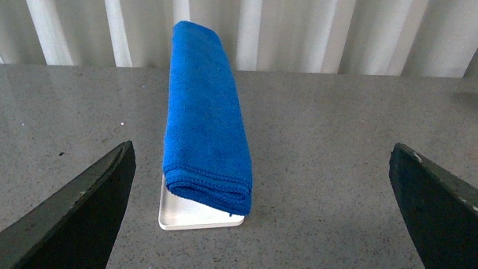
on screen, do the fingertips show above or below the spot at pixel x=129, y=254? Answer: Above.
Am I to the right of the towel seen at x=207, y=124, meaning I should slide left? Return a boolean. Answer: True
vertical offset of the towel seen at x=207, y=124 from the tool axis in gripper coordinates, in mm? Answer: Down: 132 millimetres.
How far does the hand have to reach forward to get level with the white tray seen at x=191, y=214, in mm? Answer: 184 millimetres.
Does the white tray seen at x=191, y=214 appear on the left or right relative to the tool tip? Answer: Left.
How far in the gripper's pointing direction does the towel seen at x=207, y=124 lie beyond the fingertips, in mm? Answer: 196 millimetres.
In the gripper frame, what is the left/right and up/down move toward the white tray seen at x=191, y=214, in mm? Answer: Left: 57 millimetres; down: 263 millimetres.
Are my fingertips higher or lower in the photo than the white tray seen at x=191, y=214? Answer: Higher.
